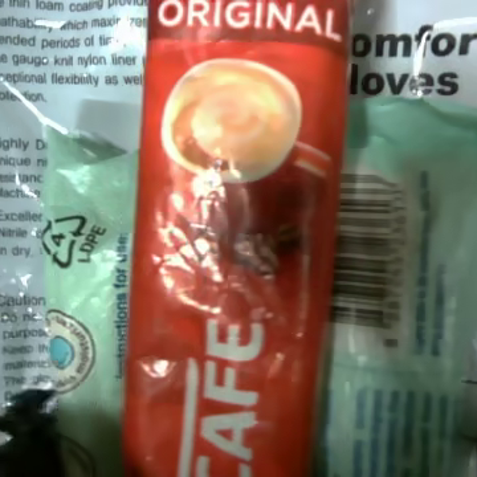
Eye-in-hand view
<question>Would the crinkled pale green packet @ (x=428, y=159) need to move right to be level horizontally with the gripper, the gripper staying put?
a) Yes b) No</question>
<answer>b</answer>
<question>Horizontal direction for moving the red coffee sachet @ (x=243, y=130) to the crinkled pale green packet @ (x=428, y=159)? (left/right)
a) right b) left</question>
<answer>a</answer>
